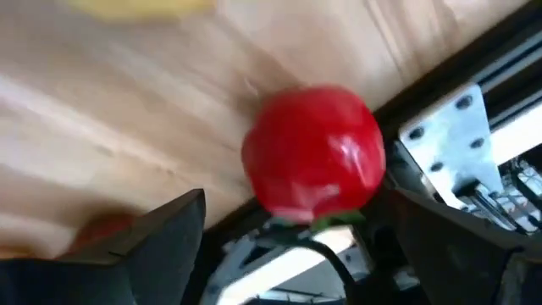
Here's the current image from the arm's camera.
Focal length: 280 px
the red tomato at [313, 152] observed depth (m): 0.114
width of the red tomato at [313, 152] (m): 0.066
